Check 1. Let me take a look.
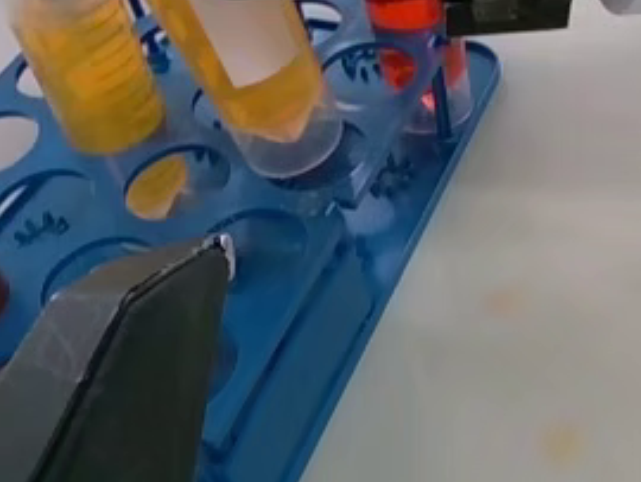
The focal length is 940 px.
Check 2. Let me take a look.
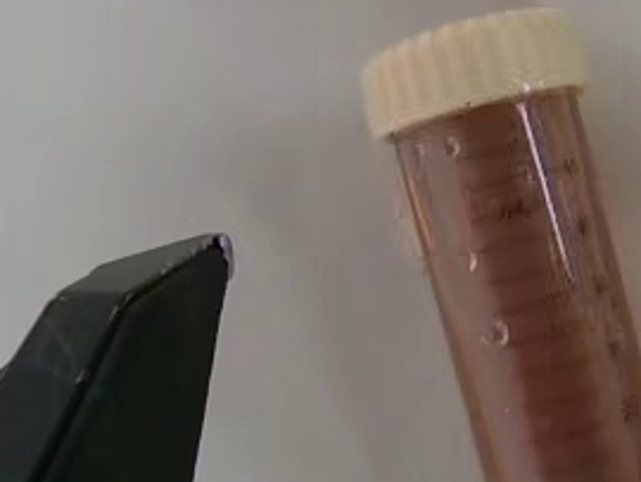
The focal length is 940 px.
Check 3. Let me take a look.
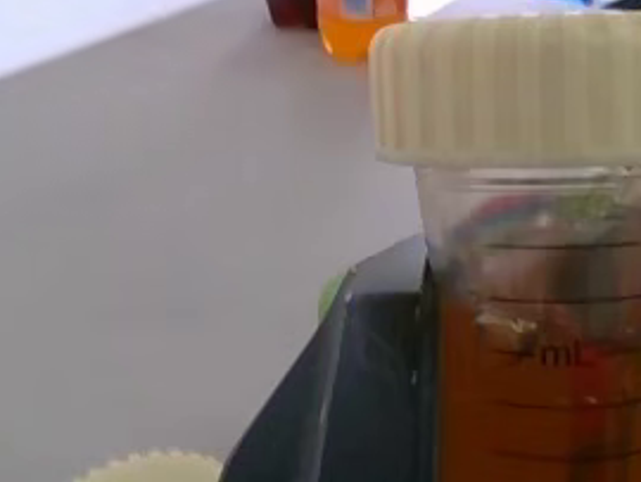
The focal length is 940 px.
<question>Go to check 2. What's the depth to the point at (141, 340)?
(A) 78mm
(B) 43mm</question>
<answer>(A)</answer>
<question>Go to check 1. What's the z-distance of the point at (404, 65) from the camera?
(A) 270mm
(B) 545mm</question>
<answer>(A)</answer>
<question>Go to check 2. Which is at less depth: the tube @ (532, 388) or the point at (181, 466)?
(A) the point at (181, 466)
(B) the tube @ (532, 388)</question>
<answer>(A)</answer>
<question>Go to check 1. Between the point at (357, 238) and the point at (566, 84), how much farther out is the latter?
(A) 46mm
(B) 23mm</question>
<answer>(A)</answer>
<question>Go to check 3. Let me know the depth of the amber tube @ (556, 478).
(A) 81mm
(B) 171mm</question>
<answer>(A)</answer>
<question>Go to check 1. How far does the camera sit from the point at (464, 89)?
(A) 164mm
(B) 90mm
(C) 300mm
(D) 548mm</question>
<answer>(C)</answer>
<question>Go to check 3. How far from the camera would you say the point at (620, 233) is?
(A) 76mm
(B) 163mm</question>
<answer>(A)</answer>
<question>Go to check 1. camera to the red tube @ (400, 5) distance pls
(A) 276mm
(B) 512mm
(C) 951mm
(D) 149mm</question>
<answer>(A)</answer>
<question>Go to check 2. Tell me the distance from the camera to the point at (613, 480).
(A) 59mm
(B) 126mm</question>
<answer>(B)</answer>
